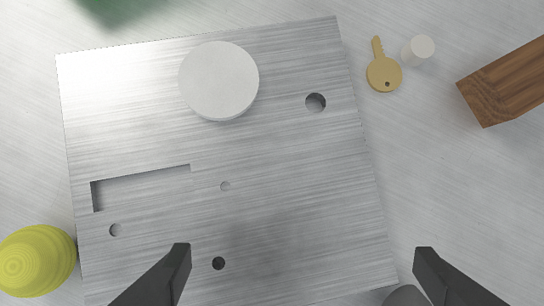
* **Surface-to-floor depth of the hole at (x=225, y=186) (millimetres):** 4
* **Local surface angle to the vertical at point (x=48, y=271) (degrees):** 41
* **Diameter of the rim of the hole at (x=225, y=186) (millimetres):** 7
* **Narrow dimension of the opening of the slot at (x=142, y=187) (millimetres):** 20
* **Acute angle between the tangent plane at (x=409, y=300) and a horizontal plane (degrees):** 90
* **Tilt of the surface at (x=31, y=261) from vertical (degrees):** 66
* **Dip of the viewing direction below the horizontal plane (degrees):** 80
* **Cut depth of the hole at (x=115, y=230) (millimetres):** 4
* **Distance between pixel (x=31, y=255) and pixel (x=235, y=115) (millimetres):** 142
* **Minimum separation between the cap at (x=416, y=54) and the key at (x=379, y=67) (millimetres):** 7
